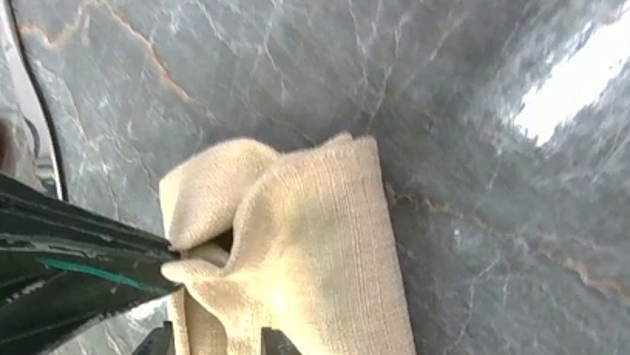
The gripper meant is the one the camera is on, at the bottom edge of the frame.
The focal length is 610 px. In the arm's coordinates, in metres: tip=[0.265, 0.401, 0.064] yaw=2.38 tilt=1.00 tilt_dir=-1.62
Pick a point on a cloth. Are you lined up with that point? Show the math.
Cloth: pixel (309, 269)
Going straight down, the gripper lands at: (283, 323)
Error right in the picture ≈ 0.009 m
Error up in the picture ≈ 0.017 m
Picture right, in the arm's axes = (cos(yaw), sin(yaw)) = (cos(2.38), sin(2.38)) = (-0.724, 0.690)
Picture up, in the arm's axes = (-sin(yaw), cos(yaw)) = (-0.690, -0.724)
Move = error right × picture right + error up × picture up = 0.009 × (-0.724, 0.690) + 0.017 × (-0.690, -0.724) = (-0.018, -0.006) m
Goal = tip + move = (0.265, 0.401) + (-0.018, -0.006) = (0.247, 0.395) m
Distance to move = √((-0.018)² + (-0.006)²) = 0.019 m
Lined up (within 0.02 m)? 0.019 < 0.02, so yes
